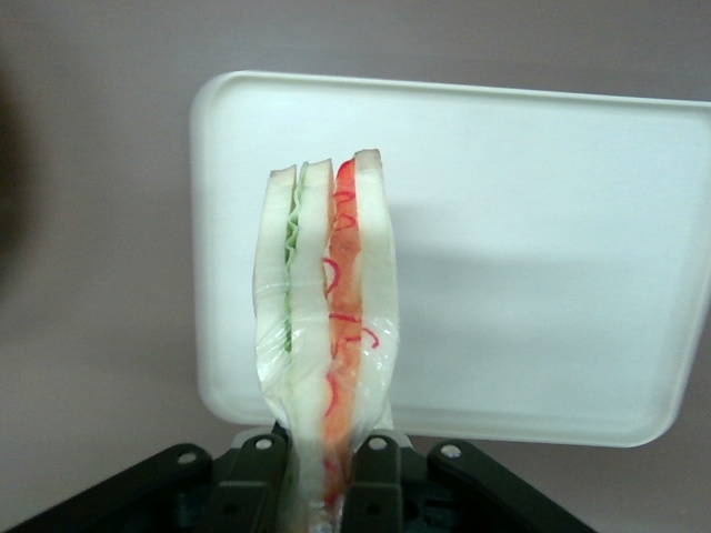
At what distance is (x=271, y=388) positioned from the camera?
125 millimetres

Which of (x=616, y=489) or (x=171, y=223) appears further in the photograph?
(x=616, y=489)

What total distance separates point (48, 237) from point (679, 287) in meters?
0.485

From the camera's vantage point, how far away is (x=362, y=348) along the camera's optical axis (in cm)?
12.6

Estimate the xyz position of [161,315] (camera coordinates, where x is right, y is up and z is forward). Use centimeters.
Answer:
(-15.8, -3.5, 34.4)

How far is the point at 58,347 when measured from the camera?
1.155 ft

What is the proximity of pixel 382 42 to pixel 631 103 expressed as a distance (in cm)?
17.7

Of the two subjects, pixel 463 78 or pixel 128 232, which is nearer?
pixel 463 78

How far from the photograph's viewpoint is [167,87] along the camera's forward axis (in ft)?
0.989

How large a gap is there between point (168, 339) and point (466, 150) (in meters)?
0.274

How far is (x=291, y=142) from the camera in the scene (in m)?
0.308

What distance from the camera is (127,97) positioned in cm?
30.4

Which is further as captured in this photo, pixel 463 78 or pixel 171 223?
pixel 171 223

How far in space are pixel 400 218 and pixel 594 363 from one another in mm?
197

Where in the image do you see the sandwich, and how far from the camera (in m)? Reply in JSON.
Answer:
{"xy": [324, 333], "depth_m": 0.127}

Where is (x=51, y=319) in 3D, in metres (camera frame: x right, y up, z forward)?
(-0.248, -0.038, 0.346)

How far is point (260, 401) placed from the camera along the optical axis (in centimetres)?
35.9

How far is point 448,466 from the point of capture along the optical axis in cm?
10.5
